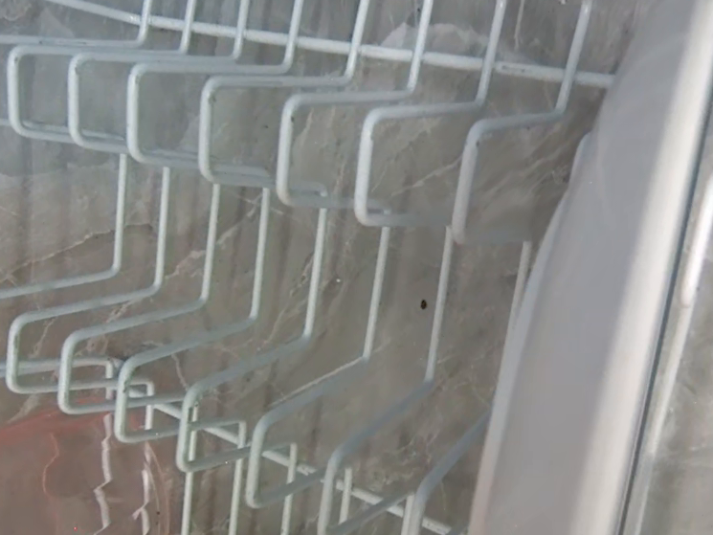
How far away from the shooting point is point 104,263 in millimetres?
339

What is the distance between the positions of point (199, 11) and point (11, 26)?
0.123 m

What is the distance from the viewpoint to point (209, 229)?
0.981 ft

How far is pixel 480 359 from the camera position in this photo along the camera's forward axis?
233 mm

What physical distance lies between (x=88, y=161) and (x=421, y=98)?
179 millimetres

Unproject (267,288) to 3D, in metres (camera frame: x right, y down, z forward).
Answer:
(-0.035, 0.009, 0.283)

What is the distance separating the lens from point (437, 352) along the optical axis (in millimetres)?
242

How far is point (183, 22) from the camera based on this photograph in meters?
0.296

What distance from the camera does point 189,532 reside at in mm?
287

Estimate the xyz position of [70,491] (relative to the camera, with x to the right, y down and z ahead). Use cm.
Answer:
(-10.6, 8.1, 26.7)

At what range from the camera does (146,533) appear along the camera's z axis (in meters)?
0.288

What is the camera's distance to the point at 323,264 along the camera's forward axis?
0.876 feet

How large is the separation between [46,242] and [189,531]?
16.1cm

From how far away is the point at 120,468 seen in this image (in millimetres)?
283

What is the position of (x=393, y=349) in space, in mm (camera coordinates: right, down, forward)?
(16, 30, 252)

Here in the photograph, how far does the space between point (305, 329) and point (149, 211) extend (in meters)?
0.098
